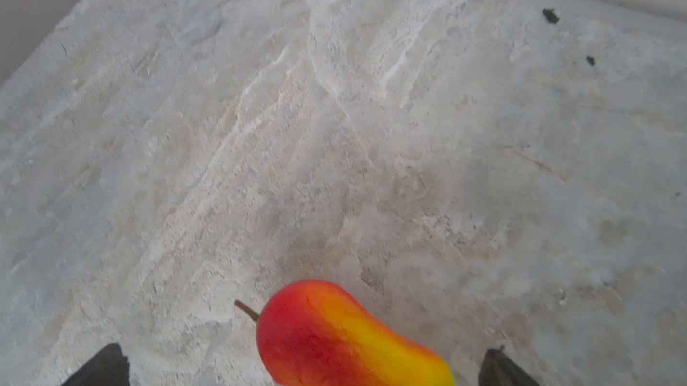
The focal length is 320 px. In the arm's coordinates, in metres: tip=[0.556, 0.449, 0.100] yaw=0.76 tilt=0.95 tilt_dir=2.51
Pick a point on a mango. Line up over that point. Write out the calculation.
Mango: pixel (370, 381)
Going straight down, the gripper lands at: (336, 359)
Error right in the picture ≈ 0.013 m
Error up in the picture ≈ -0.007 m
Picture right, in the arm's axes = (cos(yaw), sin(yaw)) = (cos(0.76), sin(0.76)) = (0.725, 0.689)
Picture up, in the arm's axes = (-sin(yaw), cos(yaw)) = (-0.689, 0.725)
Move = error right × picture right + error up × picture up = 0.013 × (0.725, 0.689) + (-0.007) × (-0.689, 0.725) = (0.014, 0.004) m
Target = tip + move = (0.556, 0.449) + (0.014, 0.004) = (0.570, 0.453) m
Length of the move = √(0.014² + 0.004²) = 0.015 m
Lined up before moving (within 0.02 m)? 0.015 < 0.02, so yes
